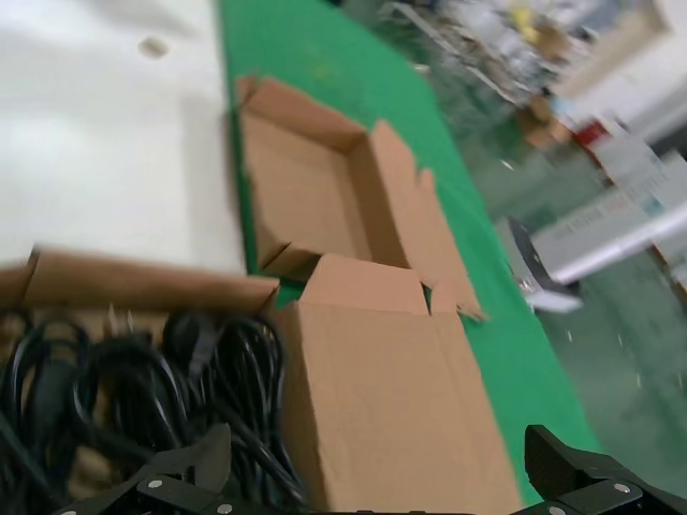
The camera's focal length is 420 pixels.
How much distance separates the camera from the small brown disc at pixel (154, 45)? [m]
0.494 metres
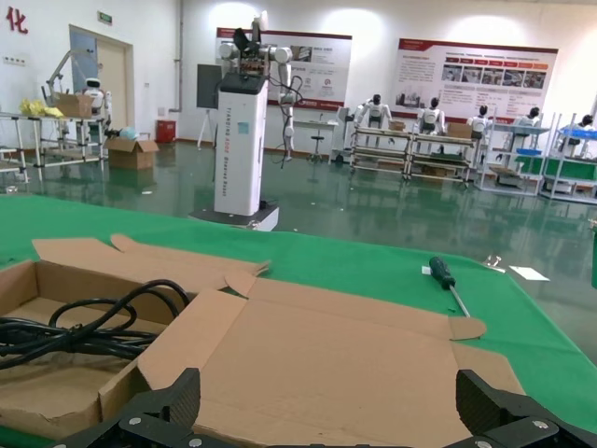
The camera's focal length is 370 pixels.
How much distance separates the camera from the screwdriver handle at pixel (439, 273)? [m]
0.647 metres
